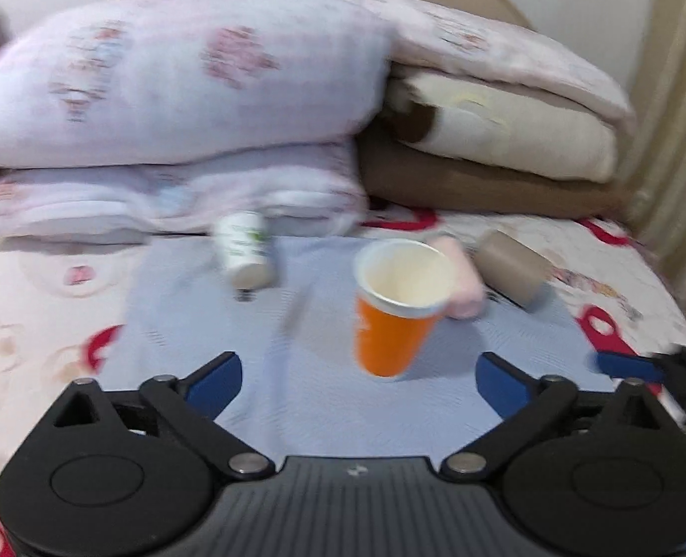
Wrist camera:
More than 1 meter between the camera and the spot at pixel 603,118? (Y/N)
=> N
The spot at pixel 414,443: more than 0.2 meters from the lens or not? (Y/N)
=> Y
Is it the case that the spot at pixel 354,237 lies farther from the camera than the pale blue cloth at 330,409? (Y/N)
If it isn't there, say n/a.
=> Y
